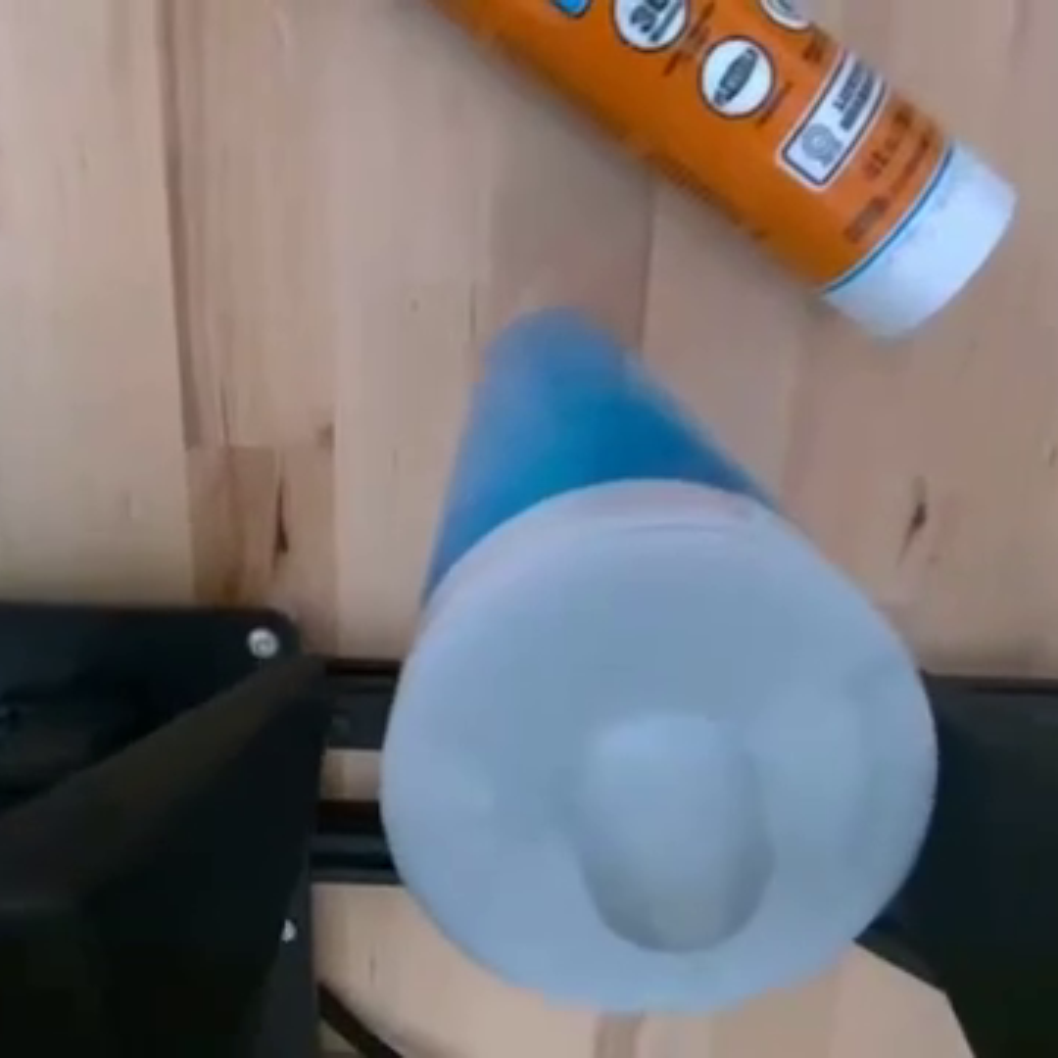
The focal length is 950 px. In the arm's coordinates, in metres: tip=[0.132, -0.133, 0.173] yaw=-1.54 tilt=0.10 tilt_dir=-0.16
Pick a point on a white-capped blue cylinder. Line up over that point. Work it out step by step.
White-capped blue cylinder: at (656, 794)
Spot straight below the gripper: (592, 704)
Error right in the image ~ 0.002 m
Error up in the image ~ 0.005 m (as if seen from straight overhead; perspective puts the point's pixel below the landing spot)
Image right, in the arm's axes = (cos(yaw), sin(yaw)) = (cos(-1.54), sin(-1.54)) = (0.031, -1.000)
Image up, in the arm's axes = (-sin(yaw), cos(yaw)) = (1.000, 0.031)
Move = error right * image right + error up * image up = 0.002 * (0.031, -1.000) + 0.005 * (1.000, 0.031) = (0.005, -0.002) m
New position = tip + move = (0.132, -0.133) + (0.005, -0.002) = (0.137, -0.135) m
Distance to move = sqrt(0.005**2 + (-0.002)**2) = 0.005 m
Lined up already (within 0.02 m)? 0.005 < 0.02, so yes
